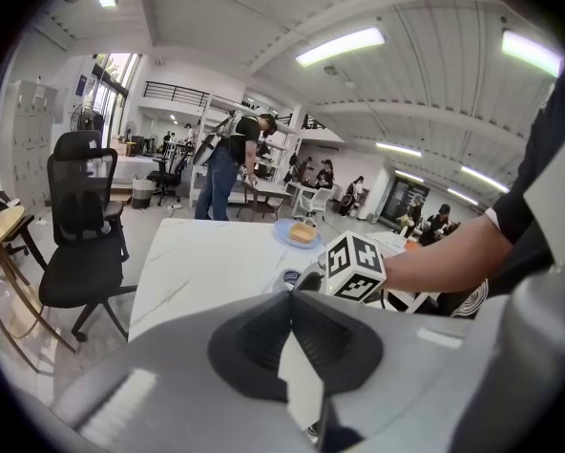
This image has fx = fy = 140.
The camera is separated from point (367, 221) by 541 cm.
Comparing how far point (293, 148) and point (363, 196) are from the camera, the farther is point (363, 196).
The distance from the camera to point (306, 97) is 282 cm.
